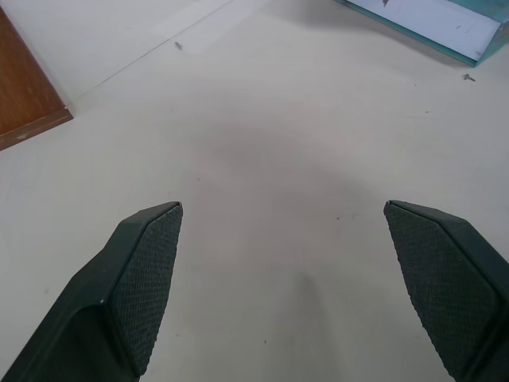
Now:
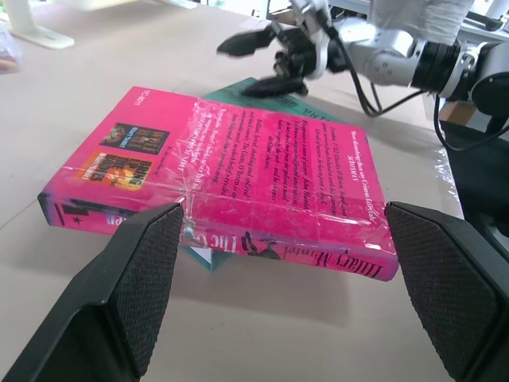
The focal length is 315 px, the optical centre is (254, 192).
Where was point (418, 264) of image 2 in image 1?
on the gripper
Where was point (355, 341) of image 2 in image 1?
out of view
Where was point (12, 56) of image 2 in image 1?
out of view
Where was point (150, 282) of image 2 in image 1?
on the gripper
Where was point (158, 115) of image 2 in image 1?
out of view
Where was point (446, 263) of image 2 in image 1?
on the gripper
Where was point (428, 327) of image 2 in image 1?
on the gripper
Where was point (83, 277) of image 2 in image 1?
on the gripper
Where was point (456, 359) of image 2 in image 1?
on the gripper
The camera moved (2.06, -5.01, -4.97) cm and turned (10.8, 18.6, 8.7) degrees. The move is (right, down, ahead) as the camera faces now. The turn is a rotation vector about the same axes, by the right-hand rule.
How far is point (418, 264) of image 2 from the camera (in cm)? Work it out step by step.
Same point in image 1: it moves with the camera, so can't triangulate
Estimated depth ≈ 8.3 cm
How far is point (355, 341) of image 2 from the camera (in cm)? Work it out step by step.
Same point in image 1: out of view, so can't triangulate
Estimated depth ≈ 21.1 cm
